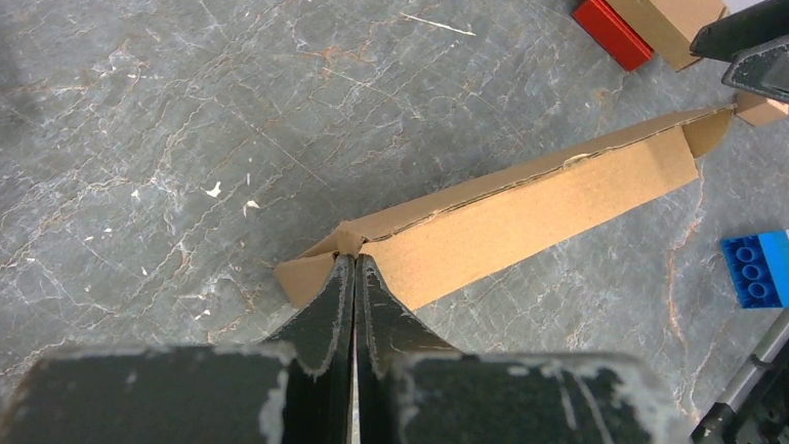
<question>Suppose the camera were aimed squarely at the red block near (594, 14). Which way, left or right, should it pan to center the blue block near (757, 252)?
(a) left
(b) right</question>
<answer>b</answer>
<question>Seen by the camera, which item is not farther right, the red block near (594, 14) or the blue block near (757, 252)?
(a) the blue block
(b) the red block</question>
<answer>b</answer>
